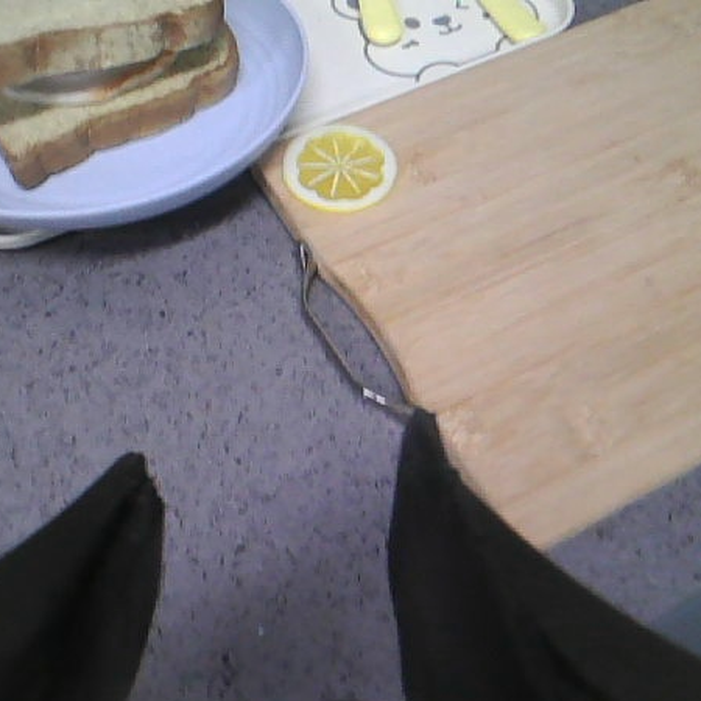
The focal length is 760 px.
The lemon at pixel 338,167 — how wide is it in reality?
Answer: 5.7 centimeters
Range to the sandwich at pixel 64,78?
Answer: 37.1 centimeters
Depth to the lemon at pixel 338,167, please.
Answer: 38.4 centimeters
